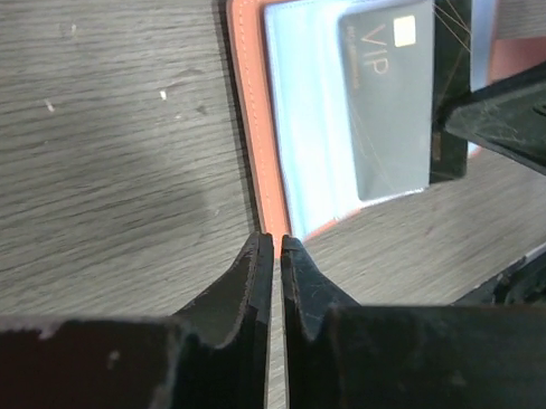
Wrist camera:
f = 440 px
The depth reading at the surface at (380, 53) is 17.6 centimetres.
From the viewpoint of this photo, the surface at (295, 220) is 18.7 centimetres away.
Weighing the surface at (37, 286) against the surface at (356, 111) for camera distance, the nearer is the surface at (37, 286).
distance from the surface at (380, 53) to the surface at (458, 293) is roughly 19.8 centimetres
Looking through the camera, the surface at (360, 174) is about 20.1 centimetres away.
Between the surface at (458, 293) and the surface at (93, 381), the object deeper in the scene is the surface at (458, 293).
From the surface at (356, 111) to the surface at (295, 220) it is 5.3 centimetres.
